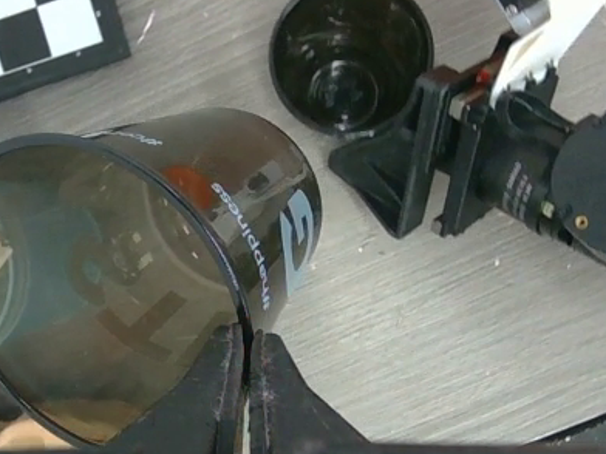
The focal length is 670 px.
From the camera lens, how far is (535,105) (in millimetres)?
354

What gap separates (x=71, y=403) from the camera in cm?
16.9

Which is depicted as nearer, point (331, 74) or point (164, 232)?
point (164, 232)

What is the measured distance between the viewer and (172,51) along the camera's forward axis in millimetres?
467

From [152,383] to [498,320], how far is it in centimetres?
34.3

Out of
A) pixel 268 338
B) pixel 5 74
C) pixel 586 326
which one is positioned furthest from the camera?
pixel 586 326

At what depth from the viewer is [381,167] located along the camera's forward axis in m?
0.399

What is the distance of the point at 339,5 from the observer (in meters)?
0.441

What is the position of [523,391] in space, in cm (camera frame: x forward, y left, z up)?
(47.6, -15.4, -11.6)

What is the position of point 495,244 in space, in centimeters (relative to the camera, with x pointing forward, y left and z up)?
(47.5, -13.3, -1.3)

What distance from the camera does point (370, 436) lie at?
0.474 meters

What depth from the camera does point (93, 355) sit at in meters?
0.181

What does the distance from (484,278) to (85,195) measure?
34.8 centimetres

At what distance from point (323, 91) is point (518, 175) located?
0.163 m

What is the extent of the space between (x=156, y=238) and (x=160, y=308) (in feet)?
0.071

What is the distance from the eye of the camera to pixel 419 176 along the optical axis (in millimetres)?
364

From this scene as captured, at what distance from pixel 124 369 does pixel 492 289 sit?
344 mm

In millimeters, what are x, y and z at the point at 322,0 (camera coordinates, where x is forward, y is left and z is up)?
(438, -11, 145)

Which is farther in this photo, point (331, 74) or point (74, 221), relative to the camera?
point (331, 74)

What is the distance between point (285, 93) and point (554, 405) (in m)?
0.286

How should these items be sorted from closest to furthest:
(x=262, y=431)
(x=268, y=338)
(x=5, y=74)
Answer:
(x=262, y=431) → (x=268, y=338) → (x=5, y=74)

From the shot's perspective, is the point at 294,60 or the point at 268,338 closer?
the point at 268,338

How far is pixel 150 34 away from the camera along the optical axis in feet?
1.531
